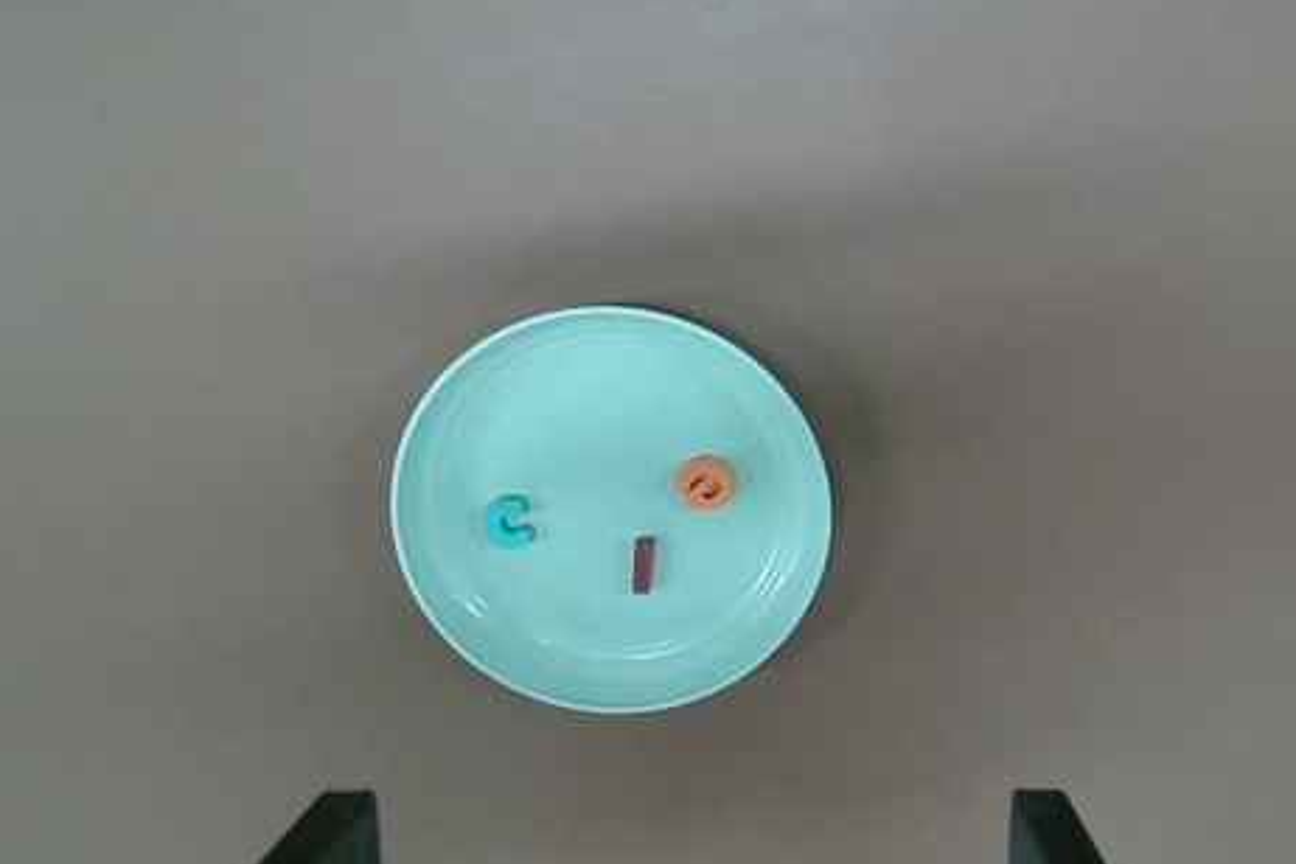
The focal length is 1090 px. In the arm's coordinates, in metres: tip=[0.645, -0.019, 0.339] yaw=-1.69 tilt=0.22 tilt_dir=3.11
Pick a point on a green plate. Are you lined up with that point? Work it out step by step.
Green plate: at (579, 408)
Where the gripper would land: (725, 312)
Error right in the image ≈ -0.068 m
Error up in the image ≈ -0.040 m
Image right, in the arm's axes = (cos(yaw), sin(yaw)) = (cos(-1.69), sin(-1.69)) = (-0.119, -0.993)
Image up, in the arm's axes = (-sin(yaw), cos(yaw)) = (0.993, -0.119)
Move = error right × image right + error up × image up = -0.068 × (-0.119, -0.993) + (-0.040) × (0.993, -0.119) = (-0.032, 0.072) m
Goal = tip + move = (0.645, -0.019) + (-0.032, 0.072) = (0.613, 0.053) m
Length of the move = √((-0.032)² + 0.072²) = 0.079 m
Lined up (within 0.02 m)? 0.079 ≥ 0.02, so no
